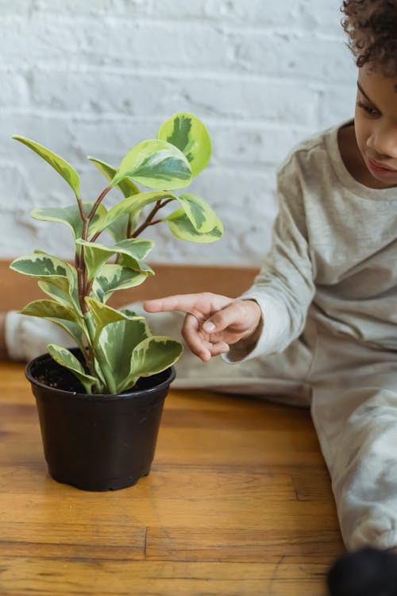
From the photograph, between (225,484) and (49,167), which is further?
(49,167)

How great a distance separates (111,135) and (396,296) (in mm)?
597

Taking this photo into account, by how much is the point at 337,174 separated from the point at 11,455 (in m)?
0.61

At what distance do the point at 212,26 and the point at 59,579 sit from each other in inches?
38.4

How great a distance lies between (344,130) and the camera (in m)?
1.16

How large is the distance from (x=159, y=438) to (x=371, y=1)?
26.0 inches

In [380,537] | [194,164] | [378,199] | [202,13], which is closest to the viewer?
[380,537]

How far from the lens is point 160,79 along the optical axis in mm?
1376

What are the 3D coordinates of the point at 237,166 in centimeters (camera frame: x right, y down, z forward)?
(7, -25, 143)

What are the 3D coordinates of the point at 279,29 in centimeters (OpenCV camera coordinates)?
(14, -48, 137)

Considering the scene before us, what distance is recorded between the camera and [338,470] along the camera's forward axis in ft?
3.21

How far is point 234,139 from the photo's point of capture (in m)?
1.41

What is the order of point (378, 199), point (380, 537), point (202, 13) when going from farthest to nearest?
point (202, 13)
point (378, 199)
point (380, 537)

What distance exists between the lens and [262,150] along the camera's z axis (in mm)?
1426

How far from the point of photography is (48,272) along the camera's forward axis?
88cm

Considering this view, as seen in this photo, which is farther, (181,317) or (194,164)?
(181,317)

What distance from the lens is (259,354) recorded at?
1058mm

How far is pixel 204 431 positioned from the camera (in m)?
1.17

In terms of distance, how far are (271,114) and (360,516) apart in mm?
820

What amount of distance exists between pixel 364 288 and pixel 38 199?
2.09 feet

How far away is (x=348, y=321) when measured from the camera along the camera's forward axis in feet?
3.84

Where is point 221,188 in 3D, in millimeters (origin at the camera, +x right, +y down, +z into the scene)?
(44, -205, 1434)

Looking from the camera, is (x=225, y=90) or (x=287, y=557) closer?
(x=287, y=557)
